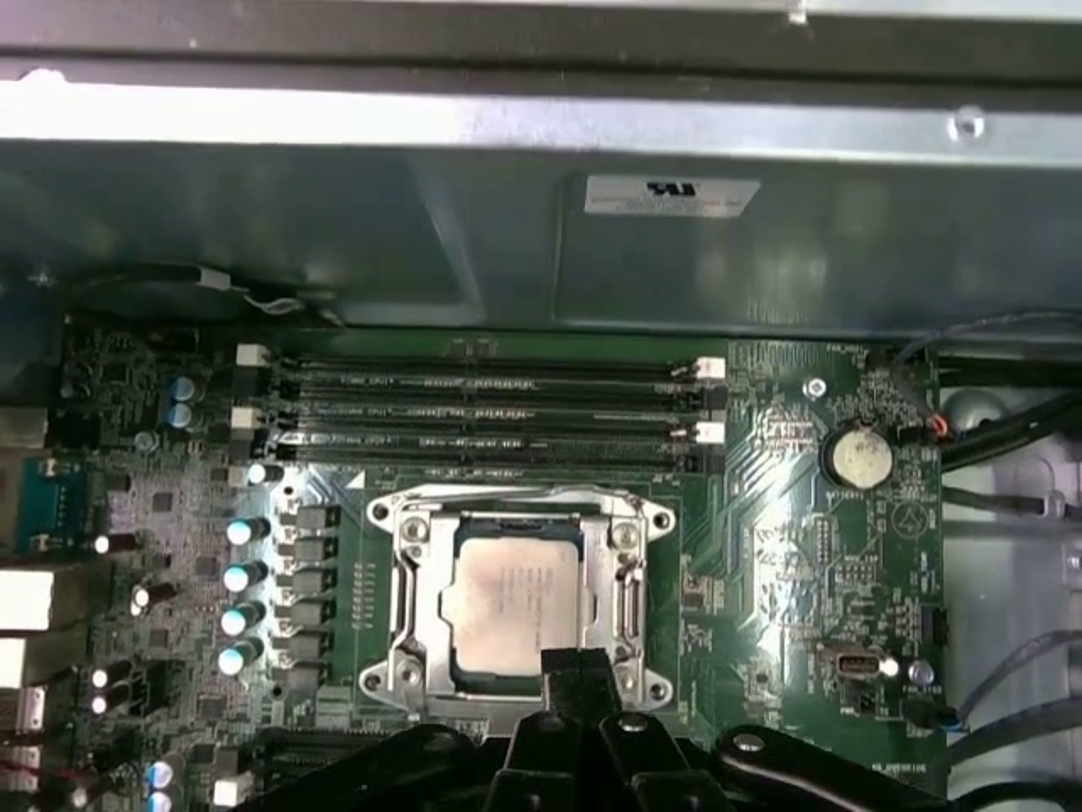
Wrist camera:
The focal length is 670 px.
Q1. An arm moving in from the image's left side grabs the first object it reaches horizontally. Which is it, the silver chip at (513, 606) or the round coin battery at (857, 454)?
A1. The silver chip

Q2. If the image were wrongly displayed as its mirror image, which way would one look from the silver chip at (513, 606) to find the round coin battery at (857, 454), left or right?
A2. Left

